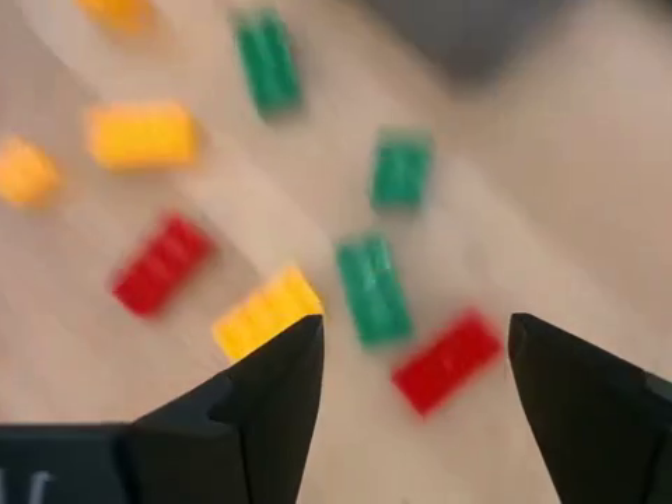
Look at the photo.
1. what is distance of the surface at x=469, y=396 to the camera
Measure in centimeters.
It's about 25.5 cm away.
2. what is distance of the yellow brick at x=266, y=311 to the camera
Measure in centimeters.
It's about 26.4 cm away.
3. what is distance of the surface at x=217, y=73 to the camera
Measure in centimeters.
It's about 31.0 cm away.
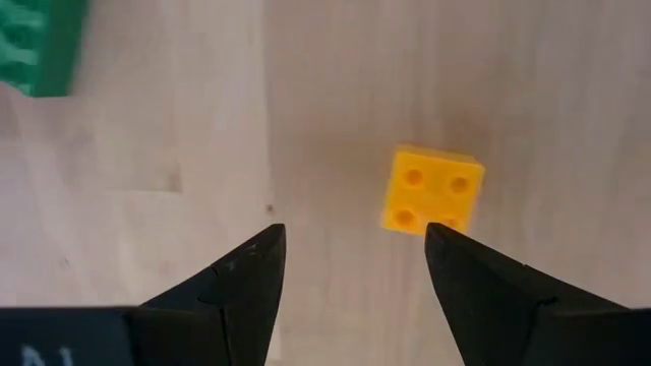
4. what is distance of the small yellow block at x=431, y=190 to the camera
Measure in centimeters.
It's about 11.9 cm away.
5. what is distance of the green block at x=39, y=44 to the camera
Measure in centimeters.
It's about 13.6 cm away.
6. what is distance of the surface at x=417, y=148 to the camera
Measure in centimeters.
It's about 13.2 cm away.
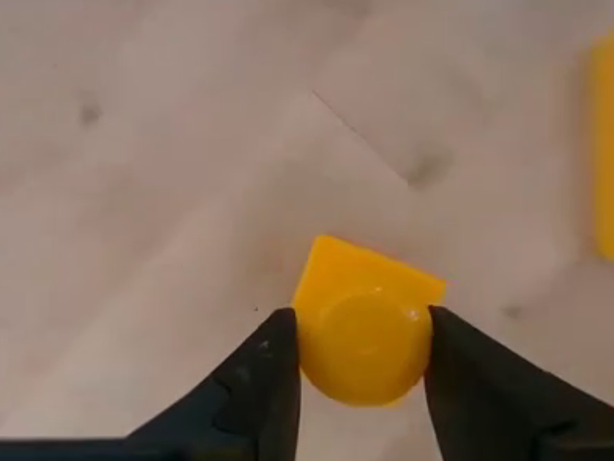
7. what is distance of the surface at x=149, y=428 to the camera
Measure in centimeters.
It's about 6.1 cm away.
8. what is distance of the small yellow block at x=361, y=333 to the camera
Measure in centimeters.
It's about 9.3 cm away.
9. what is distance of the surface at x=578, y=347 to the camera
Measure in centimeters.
It's about 15.3 cm away.
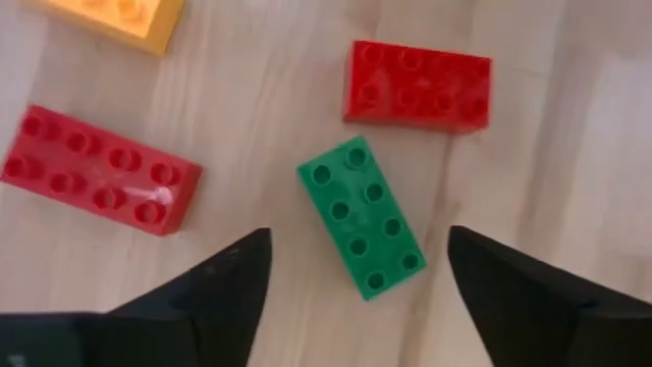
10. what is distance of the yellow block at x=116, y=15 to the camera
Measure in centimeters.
It's about 12.5 cm away.
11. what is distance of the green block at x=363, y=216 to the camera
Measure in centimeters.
It's about 13.7 cm away.
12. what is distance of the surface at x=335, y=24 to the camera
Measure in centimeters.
It's about 15.5 cm away.
